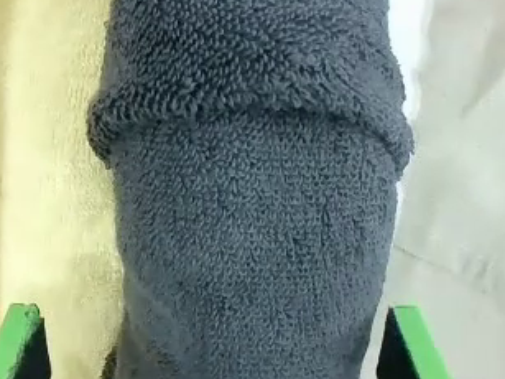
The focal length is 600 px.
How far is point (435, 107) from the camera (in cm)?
25.0
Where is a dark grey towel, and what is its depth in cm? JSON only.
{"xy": [247, 262], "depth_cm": 11.7}
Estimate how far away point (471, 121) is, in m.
0.231
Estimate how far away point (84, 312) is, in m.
0.186
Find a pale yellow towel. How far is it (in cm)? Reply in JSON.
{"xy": [35, 96], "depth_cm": 16.4}
